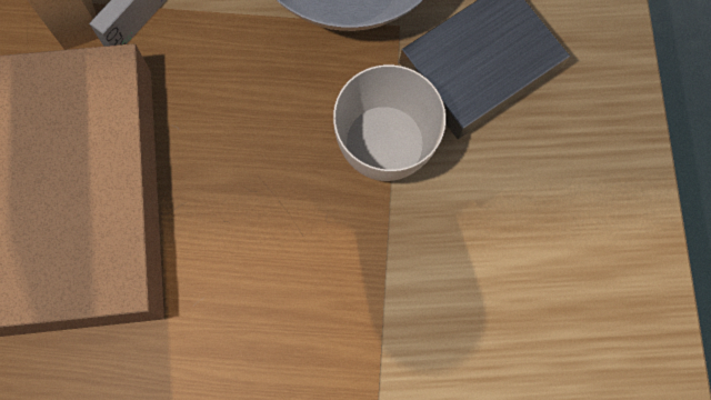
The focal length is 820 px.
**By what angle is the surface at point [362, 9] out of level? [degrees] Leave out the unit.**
0

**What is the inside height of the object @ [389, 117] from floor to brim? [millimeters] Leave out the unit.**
56

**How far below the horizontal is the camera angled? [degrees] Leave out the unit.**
76

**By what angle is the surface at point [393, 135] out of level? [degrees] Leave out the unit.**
0

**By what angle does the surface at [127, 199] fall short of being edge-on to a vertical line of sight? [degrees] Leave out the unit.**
90

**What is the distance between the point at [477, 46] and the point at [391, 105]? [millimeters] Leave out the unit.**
76

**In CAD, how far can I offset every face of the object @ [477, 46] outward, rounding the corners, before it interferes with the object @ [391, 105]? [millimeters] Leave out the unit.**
12

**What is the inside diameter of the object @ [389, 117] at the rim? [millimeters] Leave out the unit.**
74

